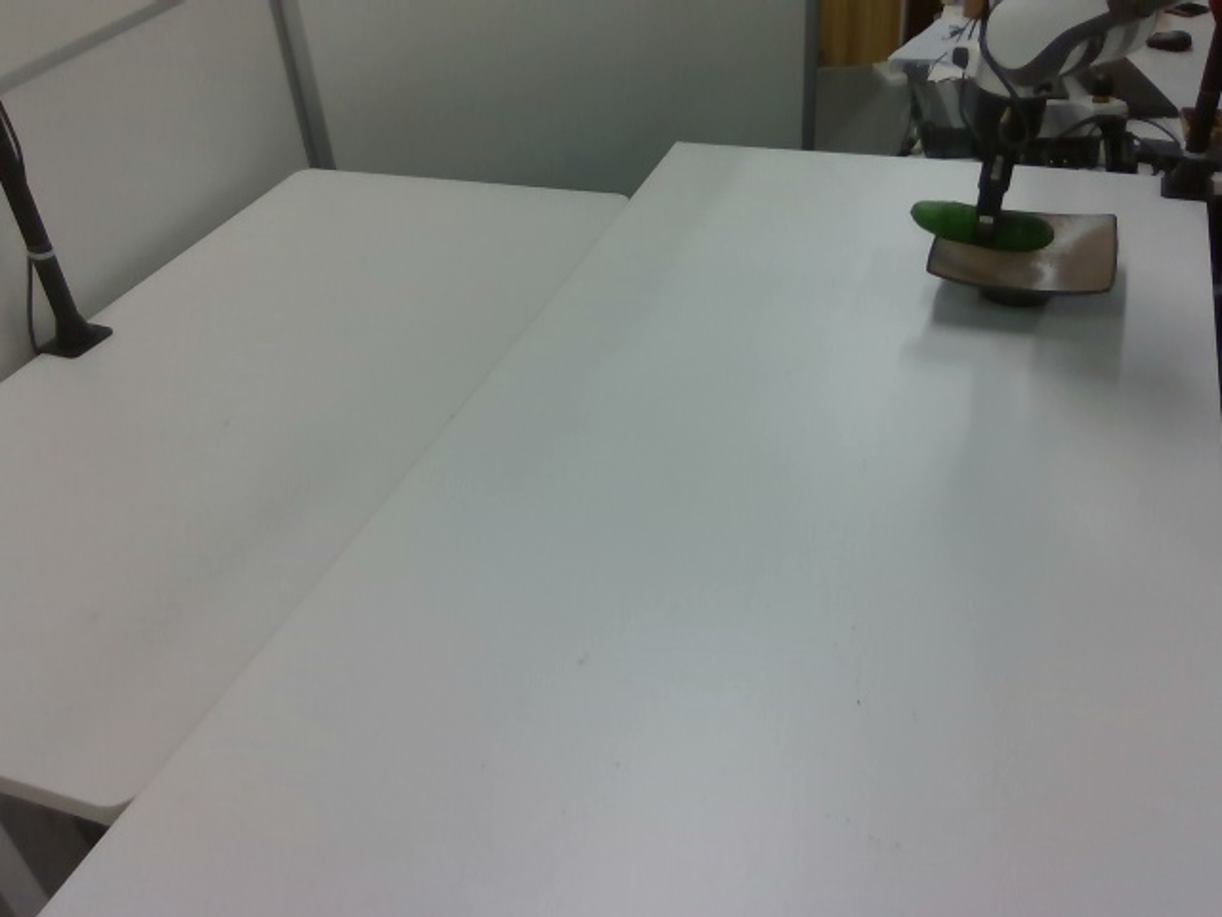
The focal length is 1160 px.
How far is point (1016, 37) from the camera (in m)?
1.119
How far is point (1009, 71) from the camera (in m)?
1.148
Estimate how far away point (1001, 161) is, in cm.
132.1
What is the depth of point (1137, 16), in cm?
103.4
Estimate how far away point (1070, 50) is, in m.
1.099
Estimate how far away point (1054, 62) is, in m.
1.113
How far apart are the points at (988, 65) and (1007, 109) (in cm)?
5.8
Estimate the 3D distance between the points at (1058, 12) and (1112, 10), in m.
0.052
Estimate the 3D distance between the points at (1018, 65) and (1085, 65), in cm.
7.7
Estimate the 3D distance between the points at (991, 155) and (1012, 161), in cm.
3.3
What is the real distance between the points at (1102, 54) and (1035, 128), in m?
0.159
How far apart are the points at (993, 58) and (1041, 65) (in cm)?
5.1
